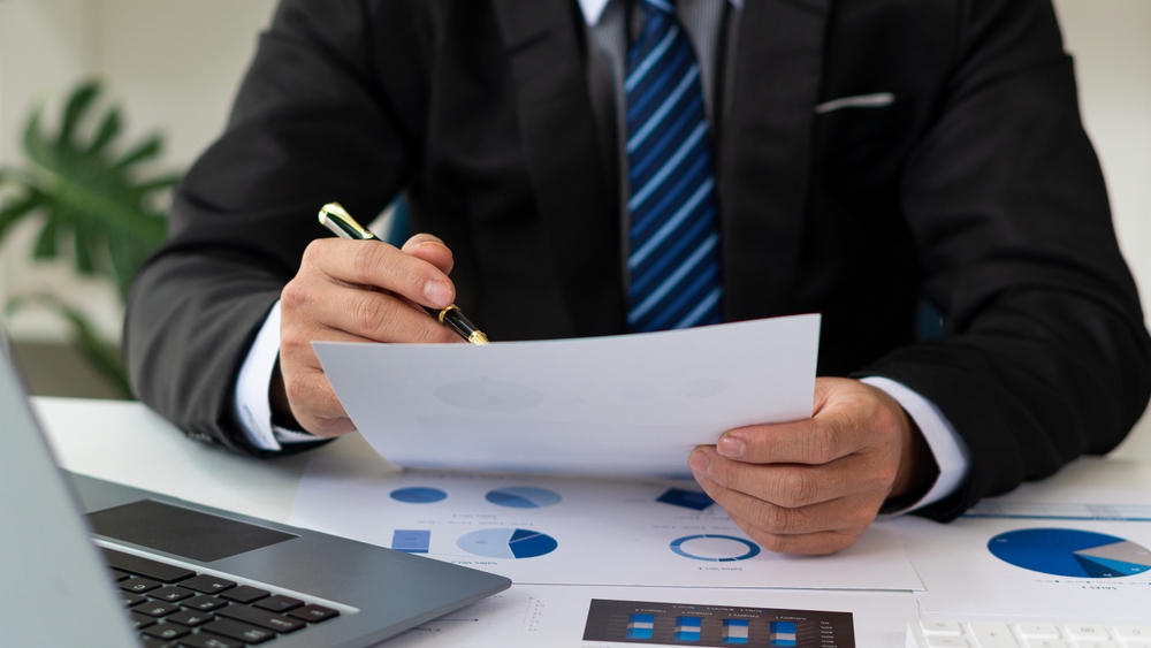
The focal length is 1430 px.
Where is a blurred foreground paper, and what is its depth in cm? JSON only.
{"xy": [577, 395], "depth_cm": 59.2}
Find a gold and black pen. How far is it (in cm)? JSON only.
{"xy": [361, 234], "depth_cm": 68.7}
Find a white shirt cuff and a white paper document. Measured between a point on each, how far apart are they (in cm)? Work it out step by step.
White shirt cuff: pixel (260, 388), depth ≈ 71.8 cm
White paper document: pixel (577, 530), depth ≈ 66.4 cm
Difference in the image plane ≈ 17.2 cm
Depth difference = 71.8 - 66.4 = 5.4 cm
Total distance = √(difference in the image plane² + depth difference²) = √(17.2² + 5.4²) = 18.0 cm
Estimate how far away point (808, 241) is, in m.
0.947
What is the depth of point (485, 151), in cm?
93.6
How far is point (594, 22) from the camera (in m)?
0.919
